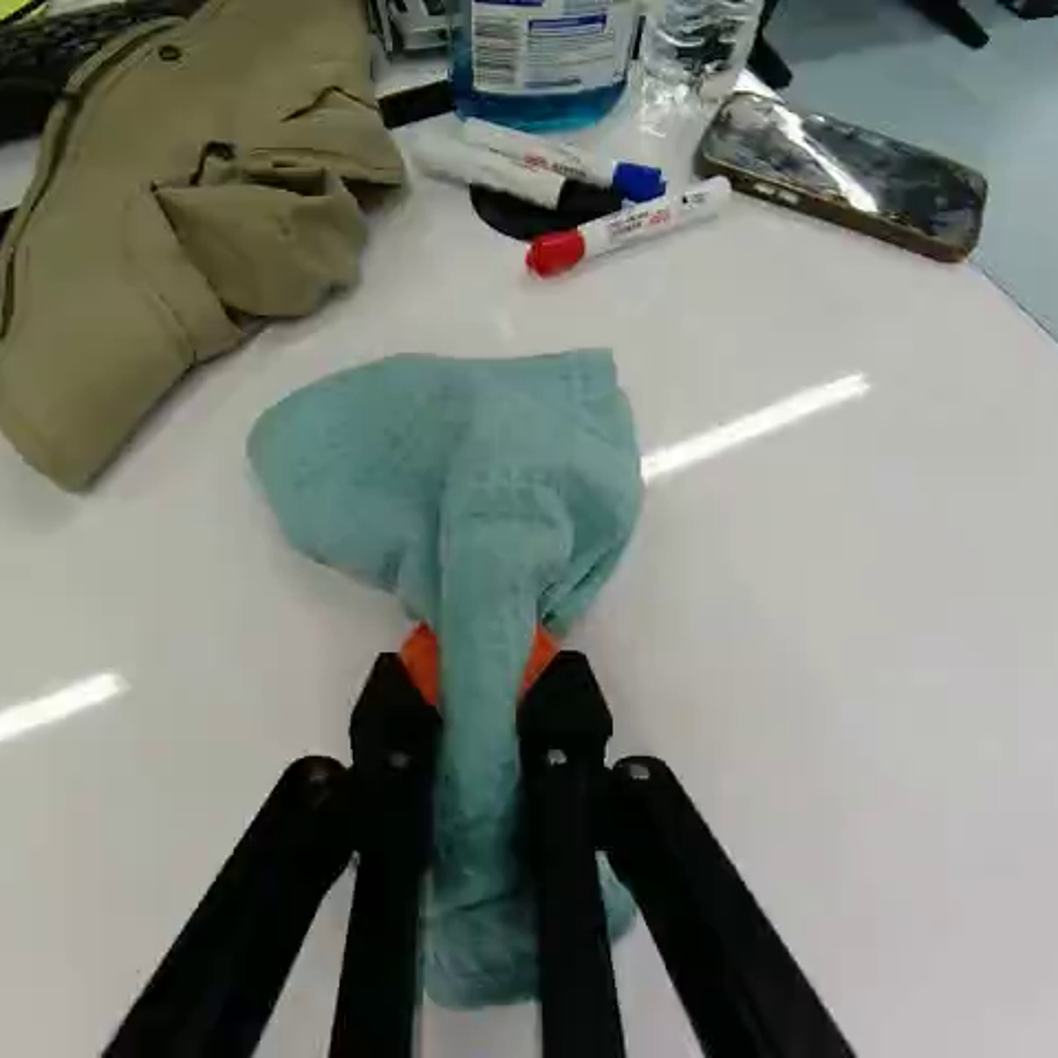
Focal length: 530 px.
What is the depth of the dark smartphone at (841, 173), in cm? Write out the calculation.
Actual span ≈ 16.2 cm
Opposite edges: (710, 127), (983, 223)
Span in pixels = sqrt((983 - 710)^2 + (223 - 127)^2) = 289 px
Distance from the camera = focal length * actual span / span in pixels = 530 * 16.2 / 289 = 29.7 cm
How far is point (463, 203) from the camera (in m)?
0.31
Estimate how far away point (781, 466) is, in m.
0.24
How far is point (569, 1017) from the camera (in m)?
0.08
